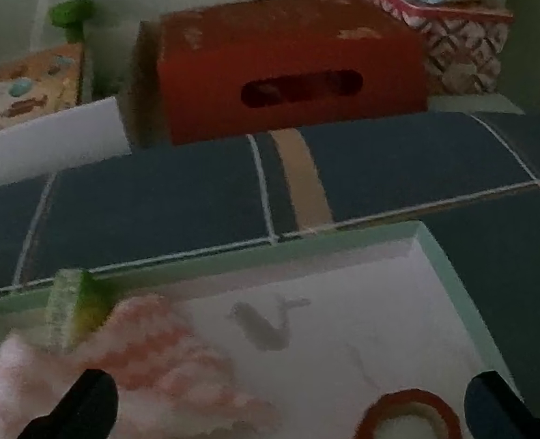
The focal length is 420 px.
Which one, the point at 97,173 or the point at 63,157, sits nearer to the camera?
the point at 97,173

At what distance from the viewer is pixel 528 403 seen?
0.181 meters

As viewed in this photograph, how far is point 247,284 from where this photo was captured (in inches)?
9.91

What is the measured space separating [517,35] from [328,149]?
69.8 centimetres

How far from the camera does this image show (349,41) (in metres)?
0.466

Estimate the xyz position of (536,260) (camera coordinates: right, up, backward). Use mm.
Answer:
(187, -26, -251)

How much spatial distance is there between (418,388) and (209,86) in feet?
1.248

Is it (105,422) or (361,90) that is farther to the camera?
(361,90)

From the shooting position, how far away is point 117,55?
645 mm

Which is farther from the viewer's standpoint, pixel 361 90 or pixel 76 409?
pixel 361 90

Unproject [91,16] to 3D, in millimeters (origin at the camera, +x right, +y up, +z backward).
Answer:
(-280, 322, -561)

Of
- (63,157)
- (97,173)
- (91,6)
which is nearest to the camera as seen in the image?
(97,173)

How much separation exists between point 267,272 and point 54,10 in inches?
22.21

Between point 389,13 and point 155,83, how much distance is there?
1.180 ft

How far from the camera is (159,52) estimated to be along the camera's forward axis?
1.545 feet

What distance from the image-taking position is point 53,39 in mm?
600

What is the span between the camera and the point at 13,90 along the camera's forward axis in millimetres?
469

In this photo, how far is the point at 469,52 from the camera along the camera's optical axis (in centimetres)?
55.2

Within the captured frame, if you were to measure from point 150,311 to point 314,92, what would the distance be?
357 mm

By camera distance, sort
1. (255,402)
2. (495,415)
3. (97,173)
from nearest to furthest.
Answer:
(495,415) → (255,402) → (97,173)

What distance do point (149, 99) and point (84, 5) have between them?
8.08 inches

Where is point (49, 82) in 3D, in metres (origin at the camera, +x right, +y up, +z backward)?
(-0.282, 0.179, -0.466)

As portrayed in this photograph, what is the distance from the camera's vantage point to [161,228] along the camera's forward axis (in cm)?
30.6
